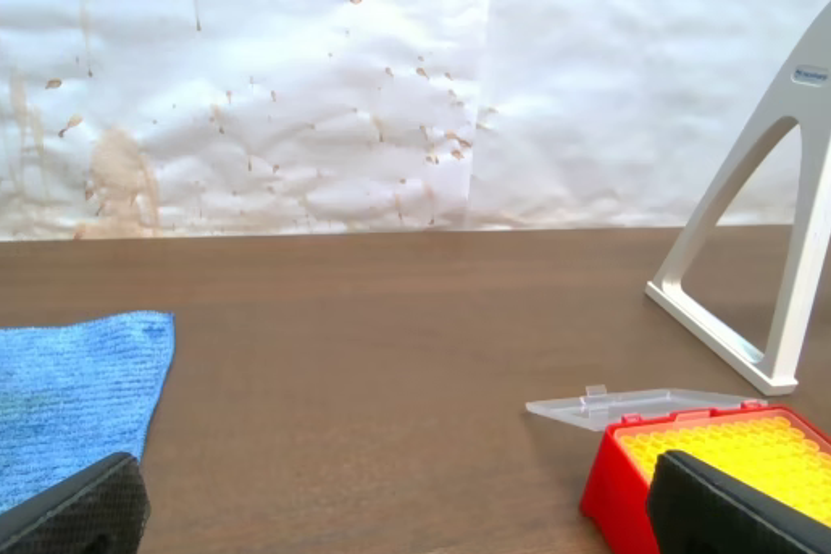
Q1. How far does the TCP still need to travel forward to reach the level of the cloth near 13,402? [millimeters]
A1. 183mm

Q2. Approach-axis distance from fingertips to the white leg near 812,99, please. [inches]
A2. 13.1in

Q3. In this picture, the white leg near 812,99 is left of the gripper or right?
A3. right

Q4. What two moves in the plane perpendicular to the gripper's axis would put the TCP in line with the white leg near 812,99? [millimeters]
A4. 277mm right, 33mm up

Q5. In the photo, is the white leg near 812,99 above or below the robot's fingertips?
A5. above

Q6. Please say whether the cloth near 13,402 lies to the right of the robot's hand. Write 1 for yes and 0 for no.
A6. 0

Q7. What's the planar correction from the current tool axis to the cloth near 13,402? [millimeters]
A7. 255mm left, 140mm down

